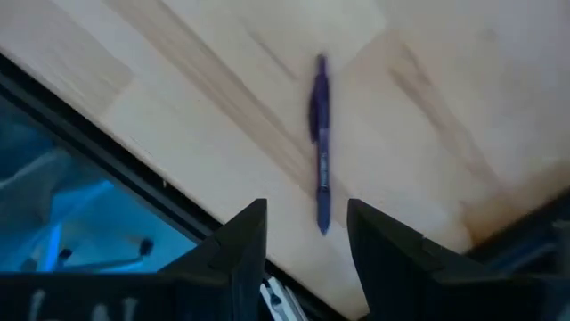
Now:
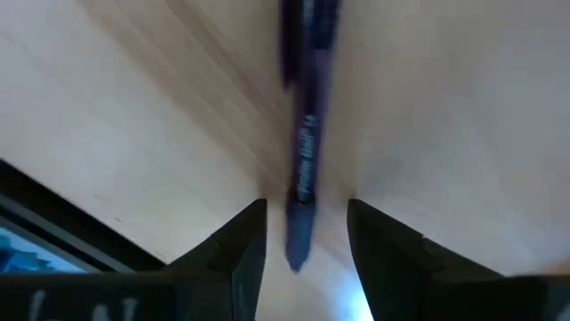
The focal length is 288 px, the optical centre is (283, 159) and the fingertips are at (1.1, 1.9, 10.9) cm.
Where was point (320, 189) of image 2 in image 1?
[331, 185]
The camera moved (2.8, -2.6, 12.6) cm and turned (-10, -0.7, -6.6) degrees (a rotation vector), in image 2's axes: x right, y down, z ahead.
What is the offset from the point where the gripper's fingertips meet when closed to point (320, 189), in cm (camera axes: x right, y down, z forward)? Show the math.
Same point in image 1: (331, 185)
Lens distortion: small
Corrected for the turn = (331, 185) rotated by (10, 0.7, 6.6) degrees = (334, 140)
Shift in y = 140 - 189 = -49 px
Pixels from centre = 140 - 159 = -19 px
Depth = (focal length * move down - pixels from centre * move ahead) / shift = (288 * (-2.6) - (-19) * 12.6) / (-49) = (-748.8 - (-239.4)) / (-49) = -509.4 / (-49) = 10.4 cm
Right of the camera = (x - centre x) * depth / focal length = (320 - 283) * 10.4 / 288 = 1.3 cm
Down from the camera = (y - centre y) * depth / focal length = (189 - 159) * 10.4 / 288 = 1.1 cm
Offset = (right, down, depth) - fingertips = (1.3, 1.1, 10.4) - (1.1, 1.9, 10.9) = (0.2, -0.8, -0.5) cm
Would closing now pinch that exact spot? yes
